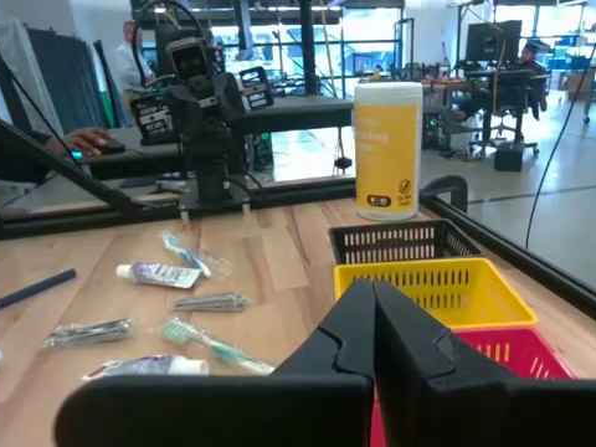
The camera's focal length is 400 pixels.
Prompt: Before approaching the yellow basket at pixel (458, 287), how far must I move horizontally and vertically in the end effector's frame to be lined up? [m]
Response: Right 0.109 meters, down 0.145 meters.

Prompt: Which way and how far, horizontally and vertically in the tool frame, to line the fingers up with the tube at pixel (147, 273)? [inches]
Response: Left 9.6 inches, down 6.7 inches.

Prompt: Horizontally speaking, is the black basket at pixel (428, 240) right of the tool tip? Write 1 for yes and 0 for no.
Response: 1

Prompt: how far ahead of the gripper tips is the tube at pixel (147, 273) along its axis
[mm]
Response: 338 millimeters.

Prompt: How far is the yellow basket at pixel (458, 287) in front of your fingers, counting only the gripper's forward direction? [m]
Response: 0.262 meters.

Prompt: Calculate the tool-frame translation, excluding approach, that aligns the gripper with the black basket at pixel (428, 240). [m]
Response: Right 0.104 meters, down 0.144 meters.

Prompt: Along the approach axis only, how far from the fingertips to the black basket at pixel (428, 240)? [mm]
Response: 384 millimeters.

